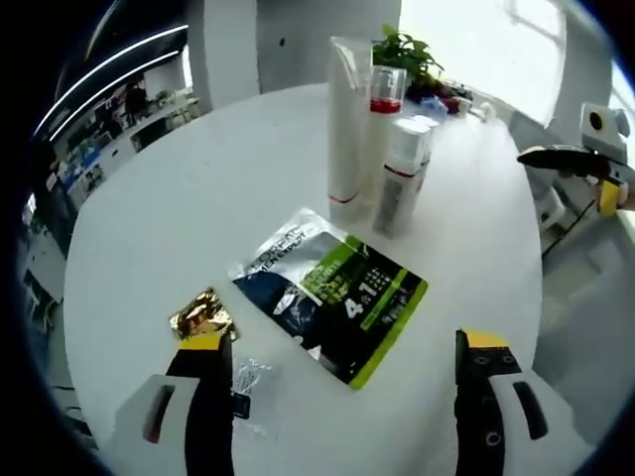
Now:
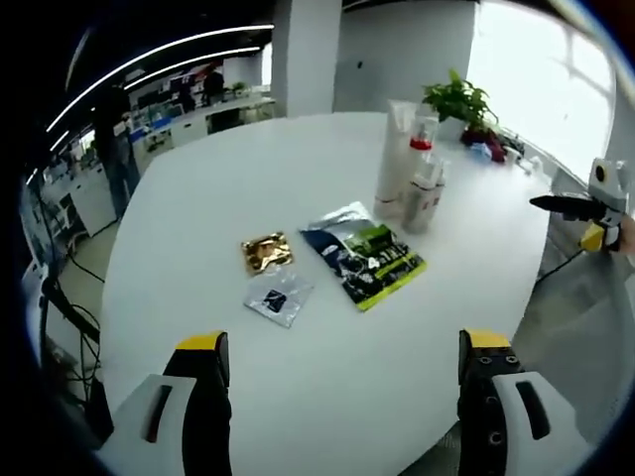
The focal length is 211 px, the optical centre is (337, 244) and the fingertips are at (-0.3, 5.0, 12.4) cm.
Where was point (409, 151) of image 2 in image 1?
[370, 118]
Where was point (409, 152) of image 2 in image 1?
[370, 119]
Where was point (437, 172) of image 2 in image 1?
[420, 144]
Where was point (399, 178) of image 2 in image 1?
[360, 160]
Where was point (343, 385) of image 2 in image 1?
out of view
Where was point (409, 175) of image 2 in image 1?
[377, 155]
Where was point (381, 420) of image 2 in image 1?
out of view
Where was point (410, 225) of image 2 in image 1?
[389, 228]
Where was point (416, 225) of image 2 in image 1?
[397, 226]
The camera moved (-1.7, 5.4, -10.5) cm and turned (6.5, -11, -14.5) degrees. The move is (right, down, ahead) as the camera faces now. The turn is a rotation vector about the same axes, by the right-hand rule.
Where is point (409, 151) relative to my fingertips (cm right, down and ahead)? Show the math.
Match in image 1: (370, 118)
Lens distortion: too large to triangulate
Estimated depth: about 27.1 cm
Right of the camera: about 10.4 cm
Down from the camera: about -13.4 cm
From the fingertips = (right, down, depth) - fingertips = (10.4, -13.4, 27.1) - (-0.3, 5.0, 12.4) = (10.7, -18.4, 14.7) cm
Between the fingers? no
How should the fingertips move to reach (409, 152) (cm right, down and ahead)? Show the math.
Match in image 1: (370, 119)
Lens distortion: too large to triangulate
Estimated depth: about 27.1 cm
Right of the camera: about 10.4 cm
Down from the camera: about -13.3 cm
From the fingertips = (right, down, depth) - fingertips = (10.4, -13.3, 27.1) - (-0.3, 5.0, 12.4) = (10.7, -18.3, 14.7) cm
Between the fingers? no
